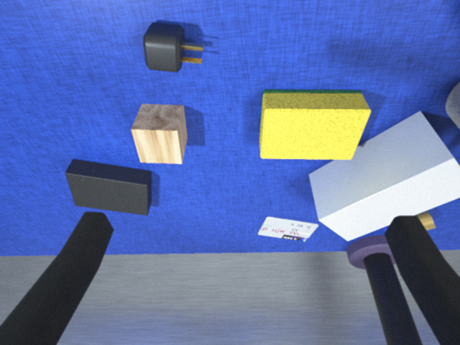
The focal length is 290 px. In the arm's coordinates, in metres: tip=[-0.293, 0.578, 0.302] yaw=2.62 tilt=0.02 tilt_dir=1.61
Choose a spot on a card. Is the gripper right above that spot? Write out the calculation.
Card: at (287, 228)
Spot straight below the gripper: (244, 21)
Gap right in the image ≈ 0.069 m
Gap up in the image ≈ -0.319 m
Image right, in the arm's axes = (cos(yaw), sin(yaw)) = (cos(2.62), sin(2.62)) = (-0.867, 0.498)
Image up, in the arm's axes = (-sin(yaw), cos(yaw)) = (-0.498, -0.867)
Move = gap right · image right + gap up · image up = 0.069 · (-0.867, 0.498) + (-0.319) · (-0.498, -0.867) = (0.099, 0.311) m
New position = tip + move = (-0.293, 0.578) + (0.099, 0.311) = (-0.194, 0.889) m
Distance to move = √(0.099² + 0.311²) = 0.326 m
Lined up (within 0.02 m)? 0.326 ≥ 0.02, so no
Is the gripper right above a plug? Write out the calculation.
Plug: at (167, 47)
Spot straight below the gripper: (244, 21)
Gap right in the image ≈ -0.061 m
Gap up in the image ≈ -0.005 m
Image right, in the arm's axes = (cos(yaw), sin(yaw)) = (cos(2.62), sin(2.62)) = (-0.867, 0.498)
Image up, in the arm's axes = (-sin(yaw), cos(yaw)) = (-0.498, -0.867)
Move = gap right · image right + gap up · image up = -0.061 · (-0.867, 0.498) + (-0.005) · (-0.498, -0.867) = (0.055, -0.026) m
New position = tip + move = (-0.293, 0.578) + (0.055, -0.026) = (-0.238, 0.552) m
Distance to move = √(0.055² + (-0.026)²) = 0.061 m
Lined up (within 0.02 m)? 0.061 ≥ 0.02, so no
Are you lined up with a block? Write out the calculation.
Block: at (160, 133)
Spot straight below the gripper: (244, 21)
Gap right in the image ≈ -0.081 m
Gap up in the image ≈ -0.084 m
Image right, in the arm's axes = (cos(yaw), sin(yaw)) = (cos(2.62), sin(2.62)) = (-0.867, 0.498)
Image up, in the arm's axes = (-sin(yaw), cos(yaw)) = (-0.498, -0.867)
Move = gap right · image right + gap up · image up = -0.081 · (-0.867, 0.498) + (-0.084) · (-0.498, -0.867) = (0.112, 0.032) m
New position = tip + move = (-0.293, 0.578) + (0.112, 0.032) = (-0.181, 0.610) m
Distance to move = √(0.112² + 0.032²) = 0.116 m
Lined up (within 0.02 m)? 0.116 ≥ 0.02, so no
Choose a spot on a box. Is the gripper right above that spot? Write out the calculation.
Box: at (110, 187)
Spot straight below the gripper: (244, 21)
Gap right in the image ≈ -0.171 m
Gap up in the image ≈ -0.185 m
Image right, in the arm's axes = (cos(yaw), sin(yaw)) = (cos(2.62), sin(2.62)) = (-0.867, 0.498)
Image up, in the arm's axes = (-sin(yaw), cos(yaw)) = (-0.498, -0.867)
Move = gap right · image right + gap up · image up = -0.171 · (-0.867, 0.498) + (-0.185) · (-0.498, -0.867) = (0.240, 0.075) m
New position = tip + move = (-0.293, 0.578) + (0.240, 0.075) = (-0.053, 0.653) m
Distance to move = √(0.240² + 0.075²) = 0.251 m
Lined up (within 0.02 m)? 0.251 ≥ 0.02, so no
